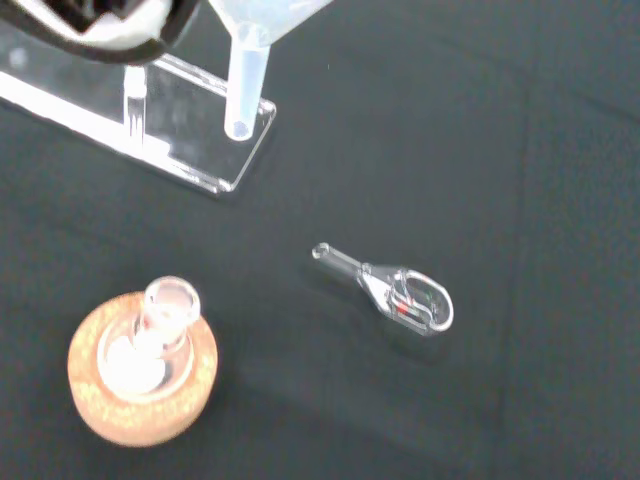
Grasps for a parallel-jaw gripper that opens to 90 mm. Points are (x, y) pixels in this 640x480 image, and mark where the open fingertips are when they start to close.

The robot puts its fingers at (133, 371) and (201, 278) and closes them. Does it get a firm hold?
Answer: Yes

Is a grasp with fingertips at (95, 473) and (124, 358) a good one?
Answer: No

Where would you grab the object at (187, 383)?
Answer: [[100, 296], [240, 323]]

